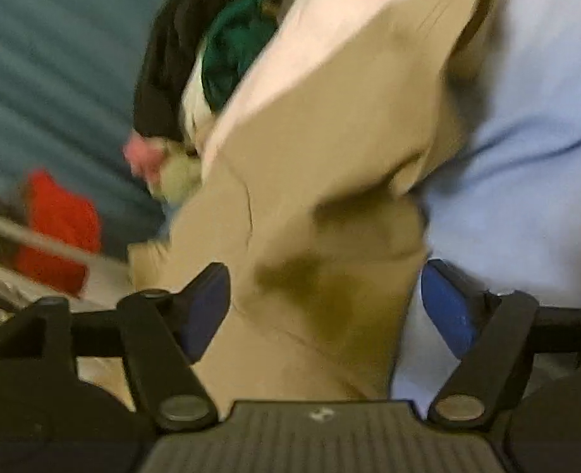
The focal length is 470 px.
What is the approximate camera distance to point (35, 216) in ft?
3.075

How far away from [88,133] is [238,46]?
2.268 ft

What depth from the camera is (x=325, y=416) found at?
0.208 feet

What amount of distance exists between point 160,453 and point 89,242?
3.384 ft

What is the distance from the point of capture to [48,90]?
1196mm

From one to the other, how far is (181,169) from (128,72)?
42.6 cm

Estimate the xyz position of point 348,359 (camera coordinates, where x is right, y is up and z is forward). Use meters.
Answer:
(0.018, -0.039, 0.143)

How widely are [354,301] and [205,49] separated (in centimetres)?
75.9

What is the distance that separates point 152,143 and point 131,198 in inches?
18.77

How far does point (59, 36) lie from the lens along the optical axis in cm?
114.1

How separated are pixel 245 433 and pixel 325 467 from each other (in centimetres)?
1.2

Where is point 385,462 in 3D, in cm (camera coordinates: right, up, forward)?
(1.1, -2.9, 5.5)

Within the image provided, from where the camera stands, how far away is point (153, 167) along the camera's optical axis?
106.8 cm

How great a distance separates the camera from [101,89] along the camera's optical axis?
4.069 ft

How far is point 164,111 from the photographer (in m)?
0.876

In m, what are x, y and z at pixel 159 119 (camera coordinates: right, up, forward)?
(-0.262, 0.224, 0.888)

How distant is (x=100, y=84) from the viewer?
1.234m

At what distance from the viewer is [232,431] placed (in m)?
0.061
